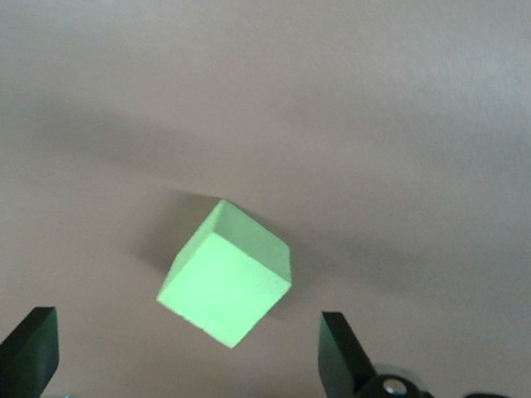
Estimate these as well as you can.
(1) Straight-line distance, gripper fingertips to the small matte green cube? Report lengths in cm. Digits only.
Solution: 10.8
